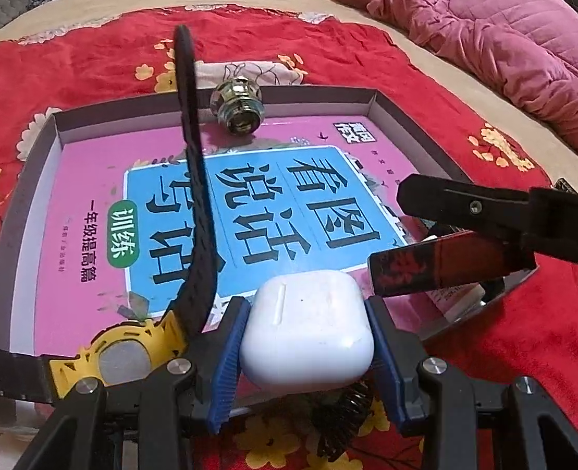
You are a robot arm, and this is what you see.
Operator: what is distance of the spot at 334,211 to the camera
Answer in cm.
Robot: It's 21.1 centimetres away.
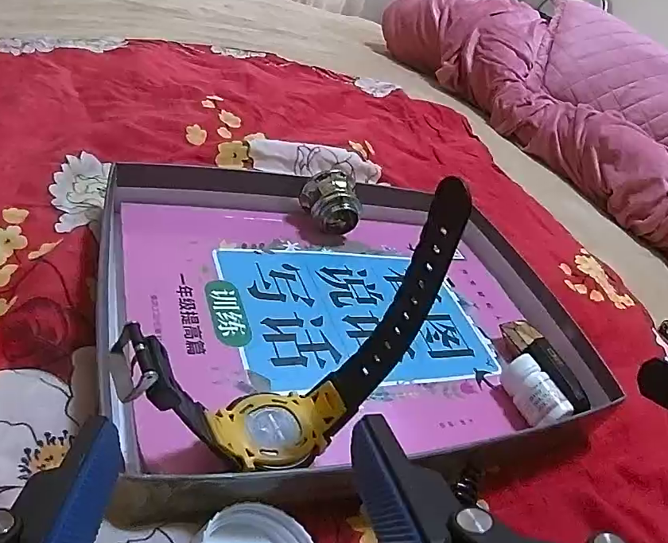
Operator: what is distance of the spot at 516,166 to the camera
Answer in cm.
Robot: It's 77.3 centimetres away.
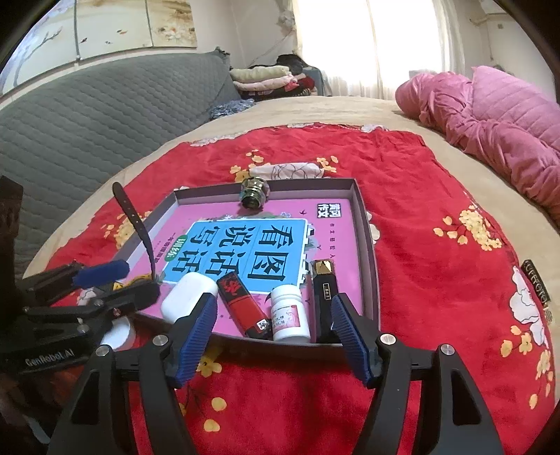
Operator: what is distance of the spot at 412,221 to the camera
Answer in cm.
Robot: It's 24.4 centimetres away.
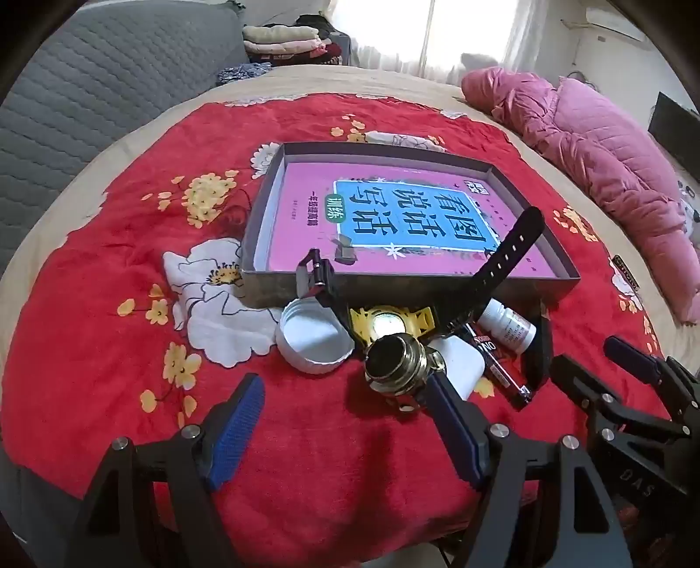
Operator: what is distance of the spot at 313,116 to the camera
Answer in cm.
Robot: It's 42.6 centimetres away.
